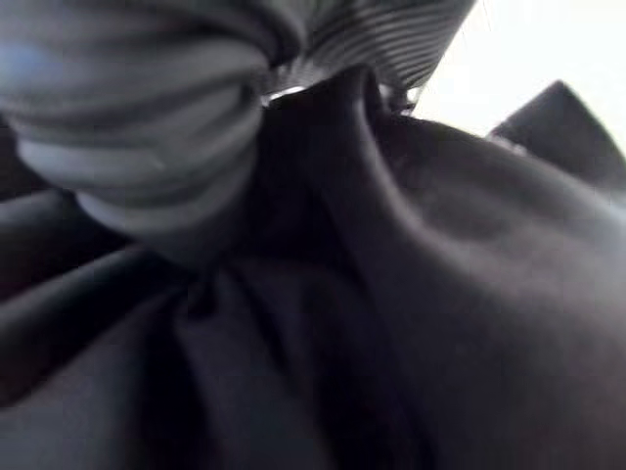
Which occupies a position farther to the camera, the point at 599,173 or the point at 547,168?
the point at 599,173

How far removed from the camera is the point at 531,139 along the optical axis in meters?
0.115

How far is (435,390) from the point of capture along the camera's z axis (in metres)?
0.047

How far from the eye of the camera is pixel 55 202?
70 mm

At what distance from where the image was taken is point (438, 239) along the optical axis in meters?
0.058

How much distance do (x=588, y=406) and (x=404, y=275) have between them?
0.031 metres

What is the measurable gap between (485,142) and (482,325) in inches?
1.86

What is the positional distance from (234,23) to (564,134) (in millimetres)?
124

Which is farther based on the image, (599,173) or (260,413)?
(599,173)

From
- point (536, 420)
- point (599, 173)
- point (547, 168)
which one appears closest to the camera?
point (536, 420)

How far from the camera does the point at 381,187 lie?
0.201 ft

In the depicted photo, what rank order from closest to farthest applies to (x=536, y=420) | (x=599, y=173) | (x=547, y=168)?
(x=536, y=420) → (x=547, y=168) → (x=599, y=173)

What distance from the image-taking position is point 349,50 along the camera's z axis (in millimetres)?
101

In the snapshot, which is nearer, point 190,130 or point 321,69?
point 190,130

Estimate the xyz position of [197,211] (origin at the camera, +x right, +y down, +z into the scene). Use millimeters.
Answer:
(-20, -8, 62)

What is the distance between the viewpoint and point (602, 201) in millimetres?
68

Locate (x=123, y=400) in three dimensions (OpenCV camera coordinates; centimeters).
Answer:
(-2.6, 2.2, 4.6)

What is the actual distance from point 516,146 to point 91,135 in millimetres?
133

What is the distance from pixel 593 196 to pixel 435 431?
6.4 centimetres

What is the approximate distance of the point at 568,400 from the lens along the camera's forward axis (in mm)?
44

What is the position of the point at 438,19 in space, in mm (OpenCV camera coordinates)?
(46, -76, 101)

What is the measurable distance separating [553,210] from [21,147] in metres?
0.108

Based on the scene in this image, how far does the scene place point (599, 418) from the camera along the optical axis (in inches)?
1.72
